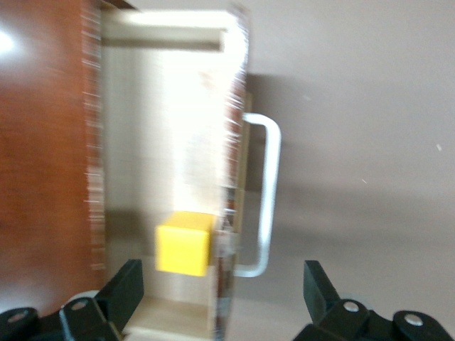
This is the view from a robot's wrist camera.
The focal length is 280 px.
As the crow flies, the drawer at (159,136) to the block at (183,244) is 4.6 in.
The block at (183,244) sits 10.7 in from the camera.
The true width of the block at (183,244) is 2.2 in.
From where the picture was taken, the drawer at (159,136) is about 11.7 in away.
